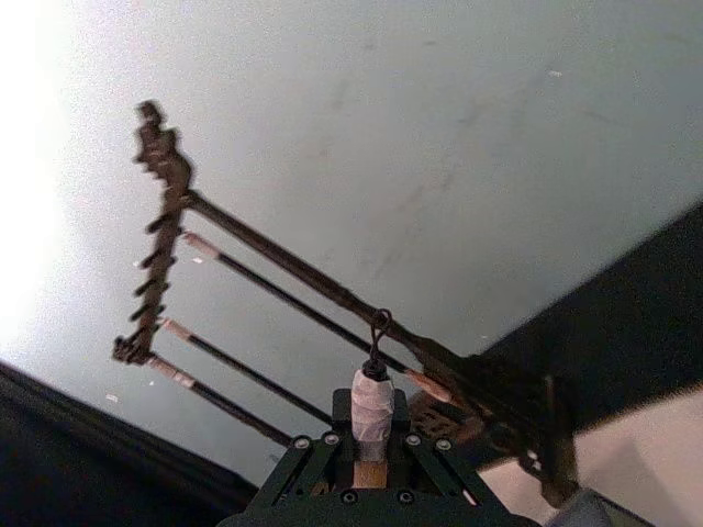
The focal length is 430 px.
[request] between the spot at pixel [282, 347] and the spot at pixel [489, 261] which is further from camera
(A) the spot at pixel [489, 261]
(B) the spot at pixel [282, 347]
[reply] (B) the spot at pixel [282, 347]
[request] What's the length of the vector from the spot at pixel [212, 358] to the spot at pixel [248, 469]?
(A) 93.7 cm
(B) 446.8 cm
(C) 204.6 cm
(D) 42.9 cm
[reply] (D) 42.9 cm
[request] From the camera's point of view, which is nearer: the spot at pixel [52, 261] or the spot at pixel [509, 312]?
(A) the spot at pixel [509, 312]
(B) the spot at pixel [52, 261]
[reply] (A) the spot at pixel [509, 312]
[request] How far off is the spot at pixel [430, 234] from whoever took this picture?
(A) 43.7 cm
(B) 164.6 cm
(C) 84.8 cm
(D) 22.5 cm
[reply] (A) 43.7 cm
